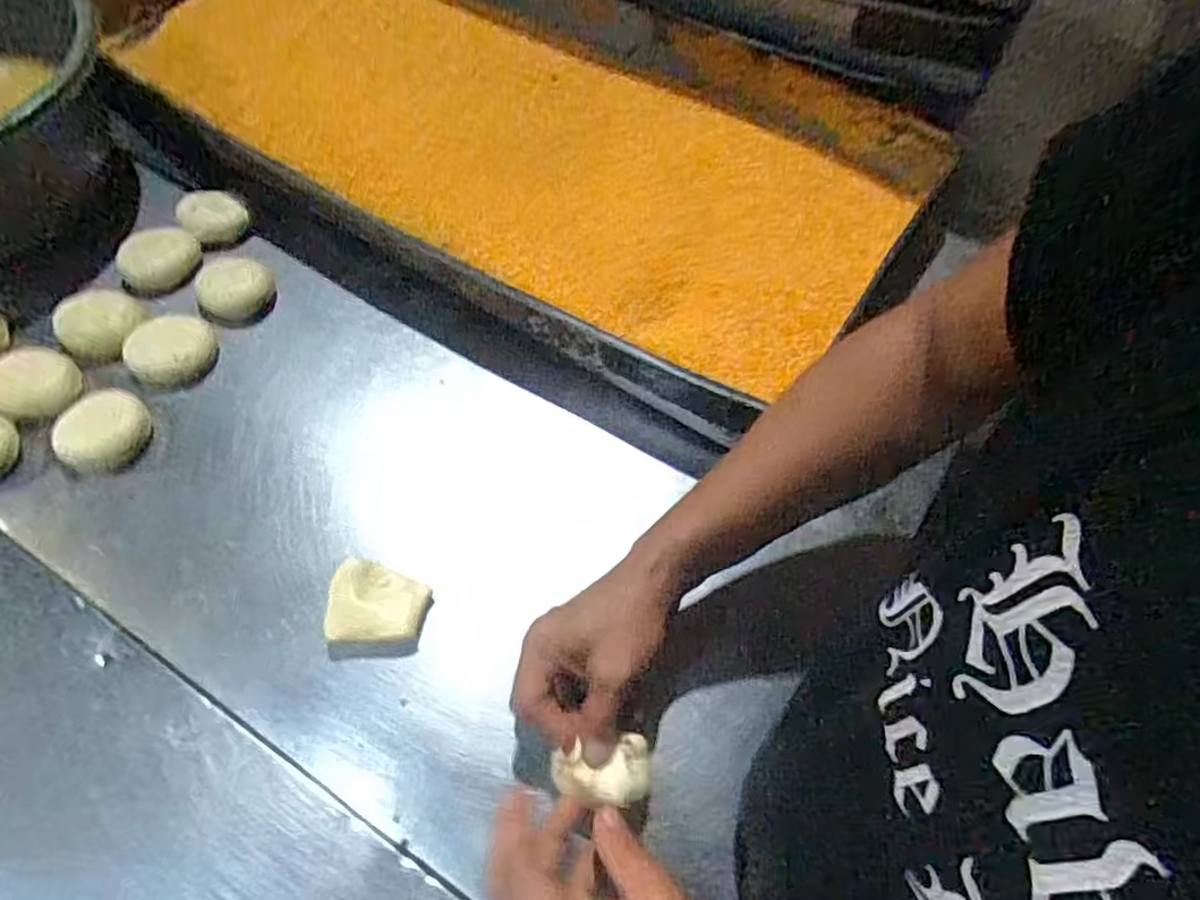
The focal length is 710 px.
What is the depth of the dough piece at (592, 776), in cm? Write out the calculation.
Edge pixels: (550, 771), (652, 771)
True size ~ 5.8 cm
Size in the image = 652 - 550 = 102 px
Depth = focal length * true size / size in the image = 710 * 5.8 / 102 = 40.4 cm
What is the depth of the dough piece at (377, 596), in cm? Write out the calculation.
Edge pixels: (326, 602), (432, 602)
True size ~ 7.0 cm
Size in the image = 432 - 326 = 106 px
Depth = focal length * true size / size in the image = 710 * 7.0 / 106 = 46.9 cm
